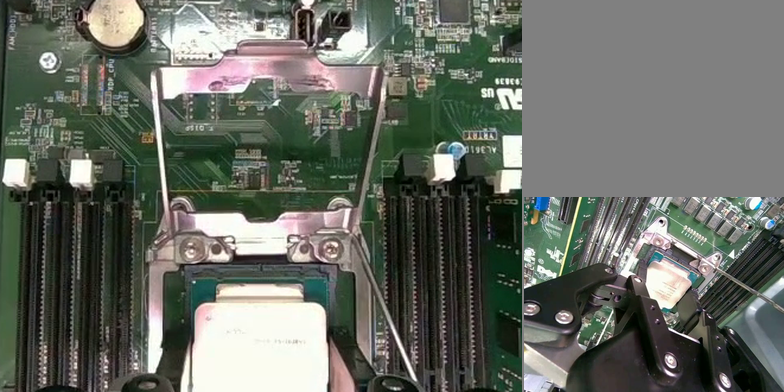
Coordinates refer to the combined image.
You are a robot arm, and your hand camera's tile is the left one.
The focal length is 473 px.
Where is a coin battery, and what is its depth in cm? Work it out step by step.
Pixel: (114, 22)
Edges: (91, 40), (141, 5)
Size in pixels = sqrt((141 - 91)^2 + (40 - 5)^2) = 61 px
True size: about 2.1 cm
Depth = focal length * true size / size in pixels = 473 * 2.1 / 61 = 16.3 cm
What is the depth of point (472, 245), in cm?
15.9
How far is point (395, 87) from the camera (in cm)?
16.9
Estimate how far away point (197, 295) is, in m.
0.155
